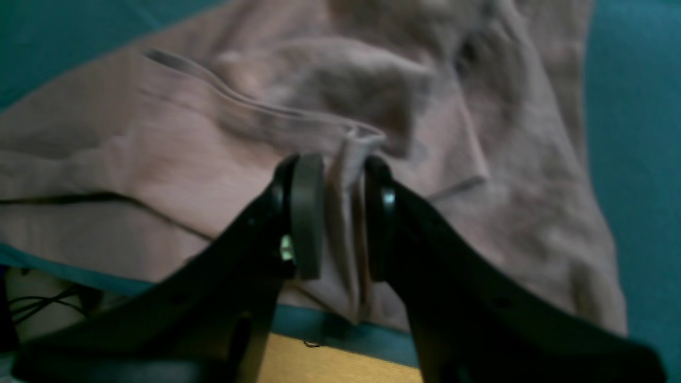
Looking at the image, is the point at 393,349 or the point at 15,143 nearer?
the point at 393,349

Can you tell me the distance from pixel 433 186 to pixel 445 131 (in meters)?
0.023

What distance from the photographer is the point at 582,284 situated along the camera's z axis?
0.373ft

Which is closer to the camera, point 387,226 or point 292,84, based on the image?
point 387,226

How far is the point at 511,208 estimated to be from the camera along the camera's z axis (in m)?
0.112

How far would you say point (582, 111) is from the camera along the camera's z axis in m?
0.114

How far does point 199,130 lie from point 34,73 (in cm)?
22.0

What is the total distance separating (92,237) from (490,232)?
0.270m

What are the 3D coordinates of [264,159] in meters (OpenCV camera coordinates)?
(-0.038, -0.016, 0.146)

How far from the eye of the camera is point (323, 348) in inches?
6.36

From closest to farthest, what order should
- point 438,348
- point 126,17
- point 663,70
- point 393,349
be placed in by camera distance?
point 438,348, point 663,70, point 393,349, point 126,17

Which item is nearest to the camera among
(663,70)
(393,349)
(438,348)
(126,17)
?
(438,348)

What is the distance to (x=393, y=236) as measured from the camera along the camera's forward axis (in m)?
0.088

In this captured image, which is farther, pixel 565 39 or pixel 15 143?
pixel 15 143

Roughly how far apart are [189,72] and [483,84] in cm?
16.1

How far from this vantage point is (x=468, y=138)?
11.5cm

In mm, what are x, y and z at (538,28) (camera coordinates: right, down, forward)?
(78, -65, 114)

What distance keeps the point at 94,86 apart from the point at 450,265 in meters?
0.275

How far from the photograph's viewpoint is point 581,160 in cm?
11.5

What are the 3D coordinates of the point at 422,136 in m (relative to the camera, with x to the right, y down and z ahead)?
(0.034, -0.023, 0.121)

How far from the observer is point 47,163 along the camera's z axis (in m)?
0.233

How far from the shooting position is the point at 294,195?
0.287 feet

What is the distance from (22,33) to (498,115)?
386 mm
